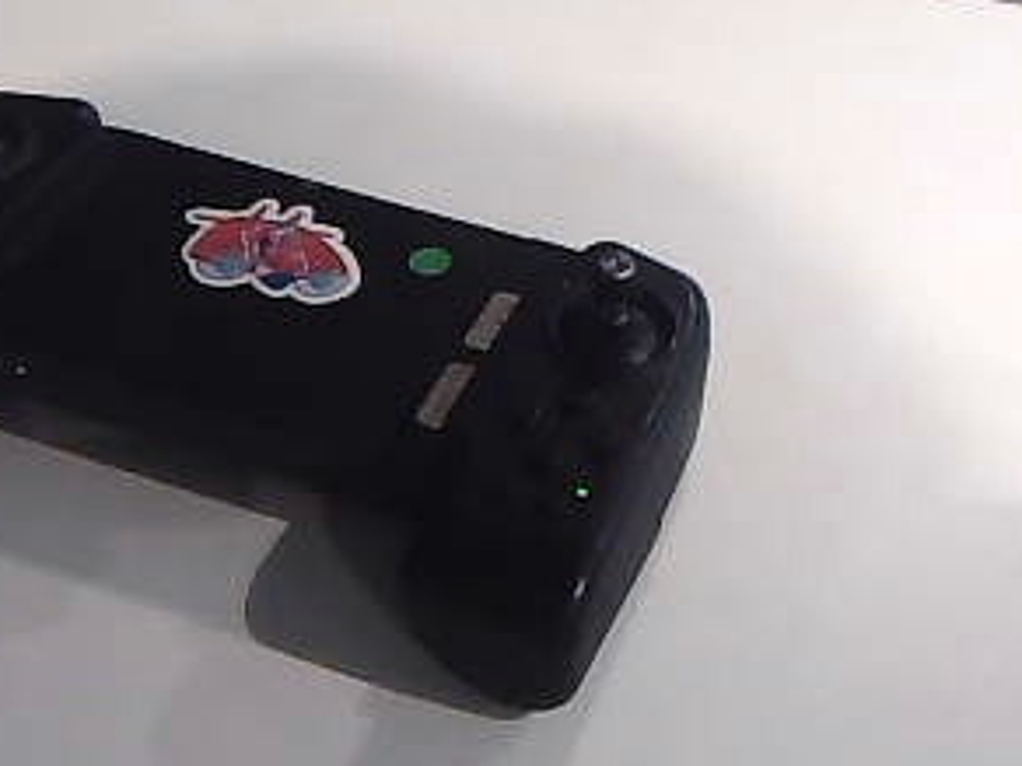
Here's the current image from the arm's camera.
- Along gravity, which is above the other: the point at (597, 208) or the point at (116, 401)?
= point at (116, 401)
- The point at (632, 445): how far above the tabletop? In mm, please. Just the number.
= 37
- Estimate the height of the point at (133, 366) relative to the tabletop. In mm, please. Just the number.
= 29
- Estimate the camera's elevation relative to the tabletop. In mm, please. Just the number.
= 294
